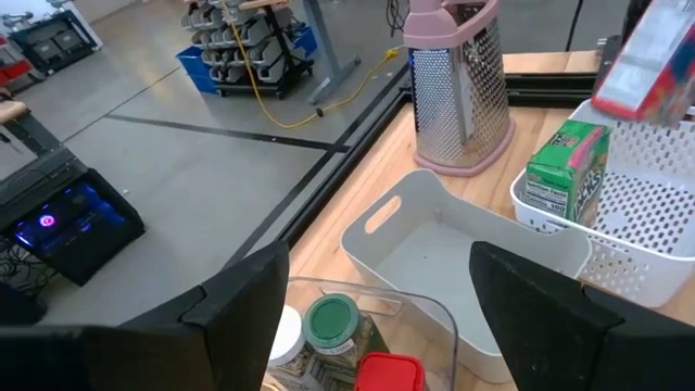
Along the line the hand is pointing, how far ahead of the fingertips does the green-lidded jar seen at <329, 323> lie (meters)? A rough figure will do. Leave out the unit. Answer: 0.12
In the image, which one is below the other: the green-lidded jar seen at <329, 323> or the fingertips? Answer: the green-lidded jar seen at <329, 323>
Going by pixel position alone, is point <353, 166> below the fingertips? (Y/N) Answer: N
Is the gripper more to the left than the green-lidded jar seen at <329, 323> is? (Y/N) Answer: N
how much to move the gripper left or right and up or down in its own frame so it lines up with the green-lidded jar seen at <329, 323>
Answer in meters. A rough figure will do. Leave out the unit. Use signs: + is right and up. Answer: -0.03, -0.12
